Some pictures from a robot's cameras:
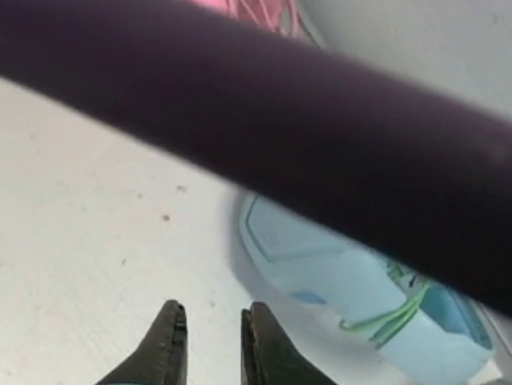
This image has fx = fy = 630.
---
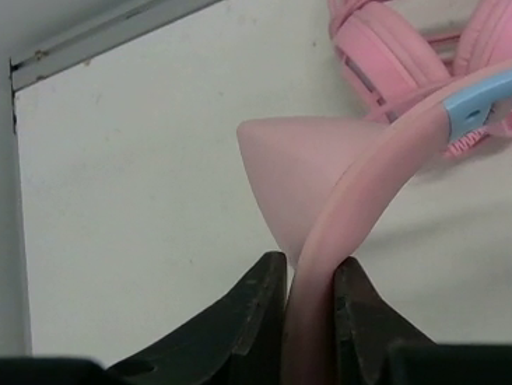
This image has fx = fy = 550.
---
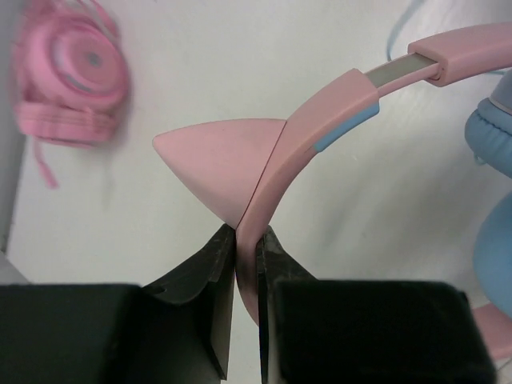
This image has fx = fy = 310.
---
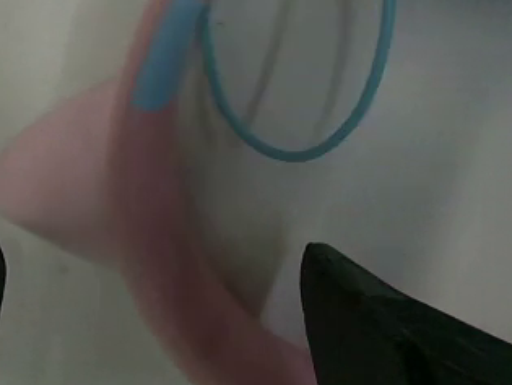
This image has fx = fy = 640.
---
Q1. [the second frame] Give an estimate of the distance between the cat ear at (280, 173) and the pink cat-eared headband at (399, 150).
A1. 3.5 cm

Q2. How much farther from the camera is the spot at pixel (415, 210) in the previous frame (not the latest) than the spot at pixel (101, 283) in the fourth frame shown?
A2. 11.7 cm

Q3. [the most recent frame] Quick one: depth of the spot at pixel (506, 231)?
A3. 17.4 cm

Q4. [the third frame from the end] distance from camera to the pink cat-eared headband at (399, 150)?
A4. 13.3 cm

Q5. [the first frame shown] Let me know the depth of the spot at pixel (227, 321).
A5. 44.9 cm

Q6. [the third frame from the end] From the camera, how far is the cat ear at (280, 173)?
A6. 15.3 cm

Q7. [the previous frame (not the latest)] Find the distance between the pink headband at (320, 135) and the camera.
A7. 10.2 cm

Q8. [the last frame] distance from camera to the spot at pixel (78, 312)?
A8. 17.6 cm

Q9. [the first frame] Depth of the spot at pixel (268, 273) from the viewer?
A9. 43.2 cm

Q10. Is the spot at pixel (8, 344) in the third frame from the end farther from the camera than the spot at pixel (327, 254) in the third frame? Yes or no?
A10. yes

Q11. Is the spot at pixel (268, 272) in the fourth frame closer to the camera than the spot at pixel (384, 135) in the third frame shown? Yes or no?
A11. yes

